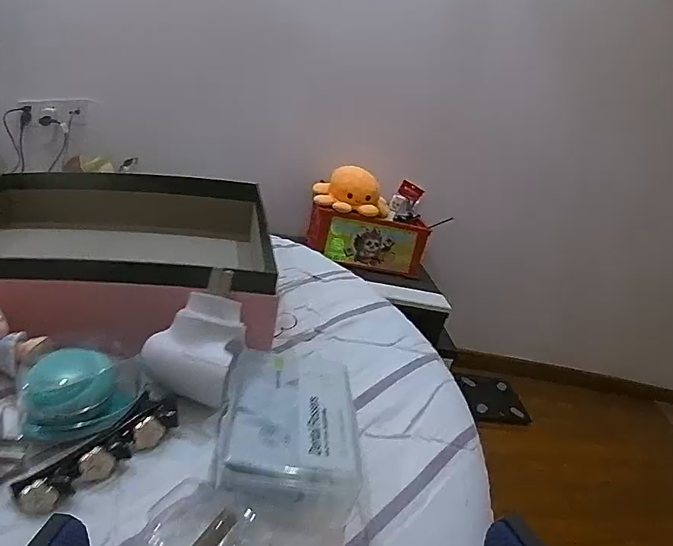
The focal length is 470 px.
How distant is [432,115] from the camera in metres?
1.441

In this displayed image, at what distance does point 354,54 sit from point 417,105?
0.819ft

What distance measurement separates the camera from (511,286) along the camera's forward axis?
1717 millimetres

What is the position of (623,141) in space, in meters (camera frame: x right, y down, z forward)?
(1.099, -0.572, 1.536)

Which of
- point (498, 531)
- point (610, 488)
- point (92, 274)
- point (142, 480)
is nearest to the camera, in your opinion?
point (498, 531)

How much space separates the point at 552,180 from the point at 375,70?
0.728 metres

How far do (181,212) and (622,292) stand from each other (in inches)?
76.13

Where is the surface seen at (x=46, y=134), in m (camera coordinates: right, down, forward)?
(-0.879, -0.494, 1.251)

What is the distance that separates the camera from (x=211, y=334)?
0.229 meters

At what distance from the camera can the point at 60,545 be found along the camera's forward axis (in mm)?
74

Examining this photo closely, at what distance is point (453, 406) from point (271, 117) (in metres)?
1.255

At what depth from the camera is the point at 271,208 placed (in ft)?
4.873

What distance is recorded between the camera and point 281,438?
0.194 meters

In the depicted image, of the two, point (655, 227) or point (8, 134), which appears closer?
point (8, 134)

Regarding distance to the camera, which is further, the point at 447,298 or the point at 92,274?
the point at 447,298

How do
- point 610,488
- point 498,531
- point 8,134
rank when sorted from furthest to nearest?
point 610,488
point 8,134
point 498,531

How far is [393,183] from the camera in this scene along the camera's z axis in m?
1.513

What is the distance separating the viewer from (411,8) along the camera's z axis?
1.296 metres

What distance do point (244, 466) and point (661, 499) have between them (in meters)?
1.888

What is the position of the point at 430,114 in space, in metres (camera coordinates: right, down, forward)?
(0.305, -0.517, 1.440)

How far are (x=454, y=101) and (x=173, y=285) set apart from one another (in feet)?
4.571

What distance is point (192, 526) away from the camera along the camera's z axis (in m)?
0.160

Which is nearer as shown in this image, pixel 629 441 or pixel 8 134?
pixel 8 134
